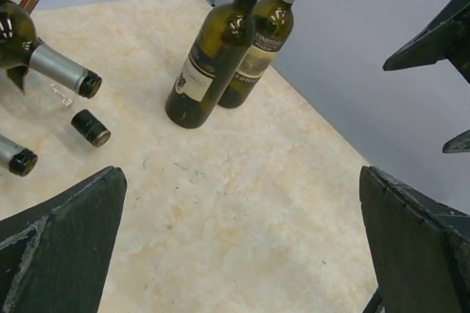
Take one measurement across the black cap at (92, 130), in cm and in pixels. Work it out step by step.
Physical span ~ 5.4 cm
Edges: (76, 113), (104, 142)
Apparent span = sqrt((104 - 76)**2 + (142 - 113)**2) = 40 px
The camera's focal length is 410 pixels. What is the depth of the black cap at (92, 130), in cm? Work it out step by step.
Distance = focal length * physical span / apparent span = 410 * 5.4 / 40 = 55.4 cm
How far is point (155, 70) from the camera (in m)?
0.730
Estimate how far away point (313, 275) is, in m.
0.594
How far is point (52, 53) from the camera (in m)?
0.427
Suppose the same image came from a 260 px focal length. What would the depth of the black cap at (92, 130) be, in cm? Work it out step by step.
Distance = focal length * physical span / apparent span = 260 * 5.4 / 40 = 35.1 cm
